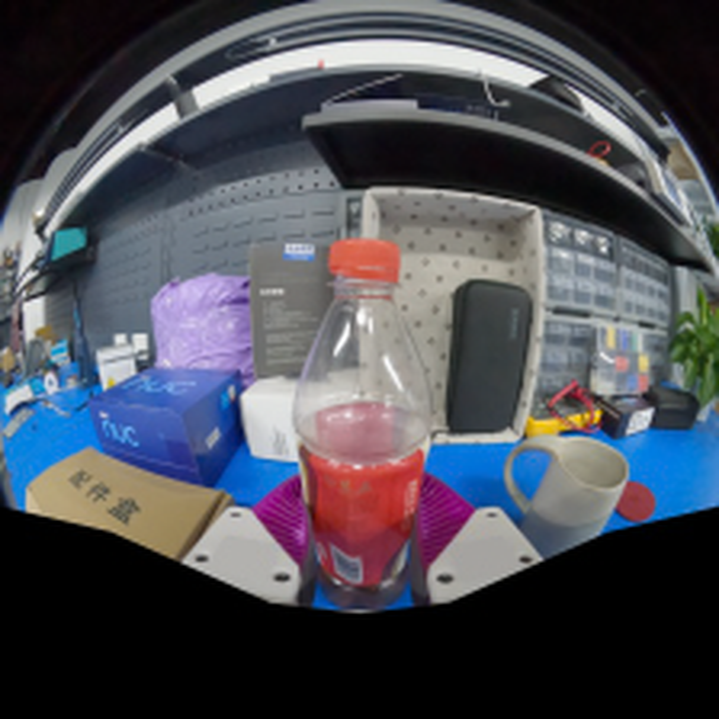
What distance separates point (174,255) from the camera in millimeters?
620 mm
distance the grey mug @ (569,486) and point (537,152)
(in millimeters)
If something is missing from the image, reply "null".
387 mm
